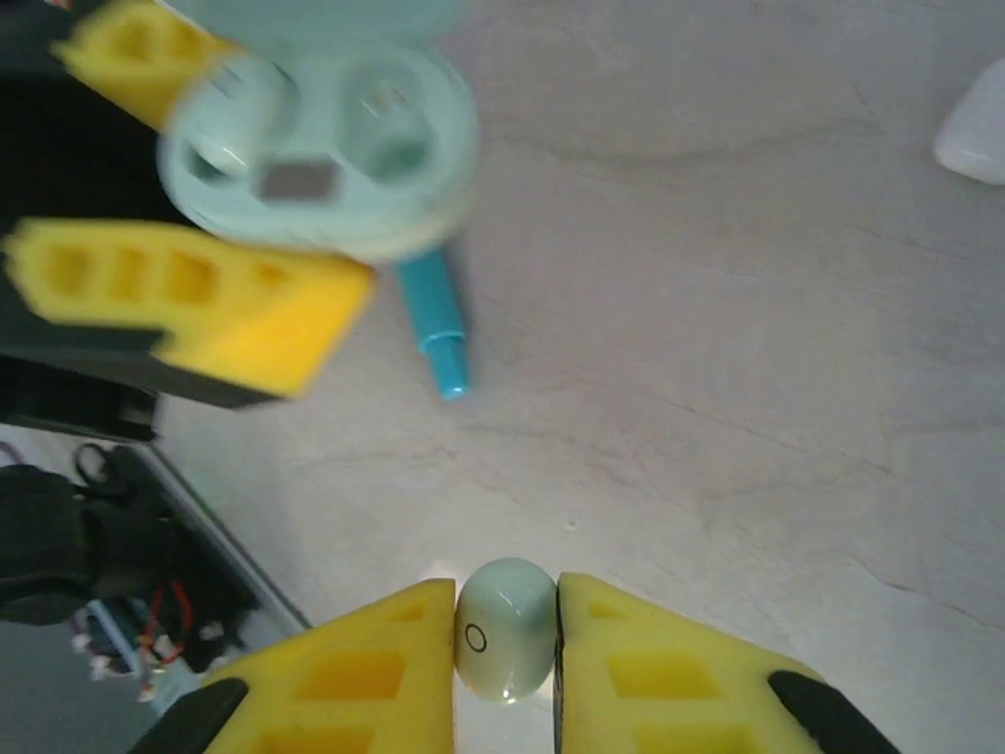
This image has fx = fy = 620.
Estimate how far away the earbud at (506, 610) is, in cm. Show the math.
Actual size: about 1.9 cm
Endpoints: (506, 558), (506, 702)
Apparent size = 702 - 558 = 144 px
Distance = focal length * actual size / apparent size = 620 * 1.9 / 144 = 8.2 cm
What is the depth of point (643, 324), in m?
0.36
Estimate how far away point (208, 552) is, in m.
0.45
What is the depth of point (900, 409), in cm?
29.8
